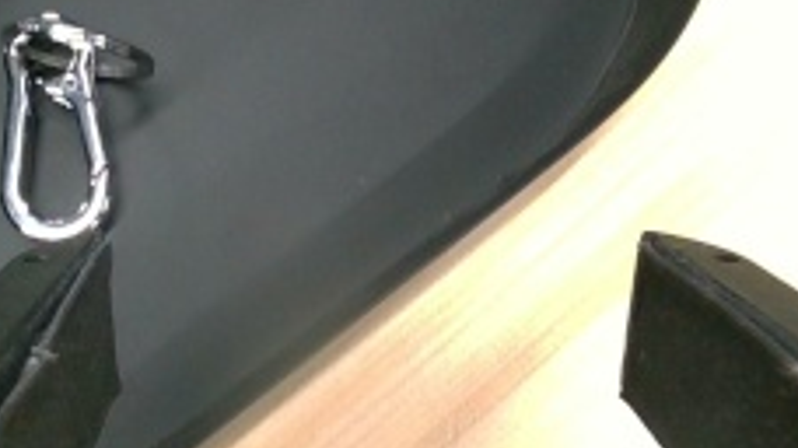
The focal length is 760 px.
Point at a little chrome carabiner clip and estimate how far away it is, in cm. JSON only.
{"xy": [64, 57], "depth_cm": 16.8}
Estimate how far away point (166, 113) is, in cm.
17.0
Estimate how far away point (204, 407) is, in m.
0.162
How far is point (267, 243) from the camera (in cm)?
16.9
